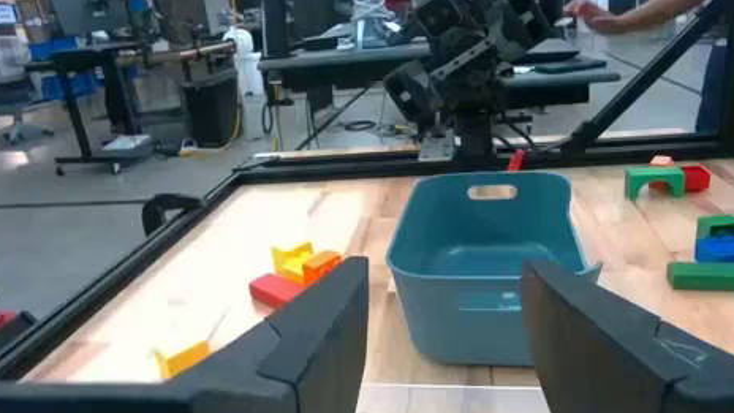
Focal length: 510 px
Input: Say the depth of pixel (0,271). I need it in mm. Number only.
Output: 2734
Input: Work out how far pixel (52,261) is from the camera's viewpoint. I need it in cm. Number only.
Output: 278
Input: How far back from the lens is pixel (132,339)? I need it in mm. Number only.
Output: 451
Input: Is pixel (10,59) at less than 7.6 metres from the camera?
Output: yes
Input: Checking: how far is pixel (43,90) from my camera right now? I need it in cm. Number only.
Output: 501
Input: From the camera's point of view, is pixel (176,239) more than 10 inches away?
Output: yes
